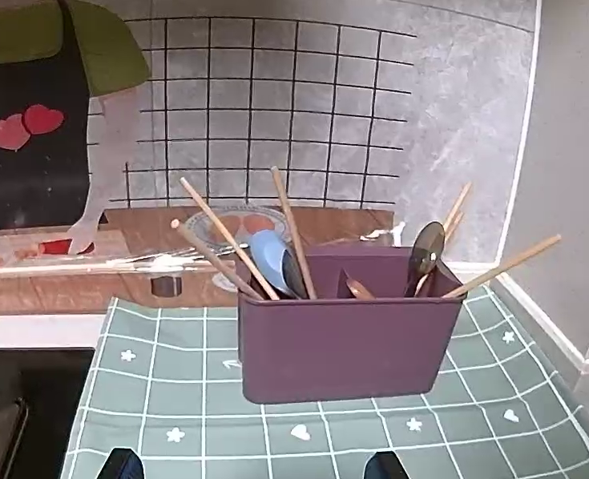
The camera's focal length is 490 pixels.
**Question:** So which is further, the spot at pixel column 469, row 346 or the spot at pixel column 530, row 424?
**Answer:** Probably the spot at pixel column 469, row 346.

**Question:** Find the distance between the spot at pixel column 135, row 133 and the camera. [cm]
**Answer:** Roughly 46 cm.

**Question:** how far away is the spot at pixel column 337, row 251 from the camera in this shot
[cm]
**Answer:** About 45 cm.

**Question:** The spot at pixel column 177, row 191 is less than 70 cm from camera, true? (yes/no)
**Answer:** yes

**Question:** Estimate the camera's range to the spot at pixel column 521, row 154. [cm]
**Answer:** Looks like 53 cm.

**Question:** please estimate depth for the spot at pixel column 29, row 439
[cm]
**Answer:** The camera is 33 cm from the spot at pixel column 29, row 439.

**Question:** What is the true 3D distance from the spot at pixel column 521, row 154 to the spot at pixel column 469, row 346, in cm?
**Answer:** roughly 23 cm

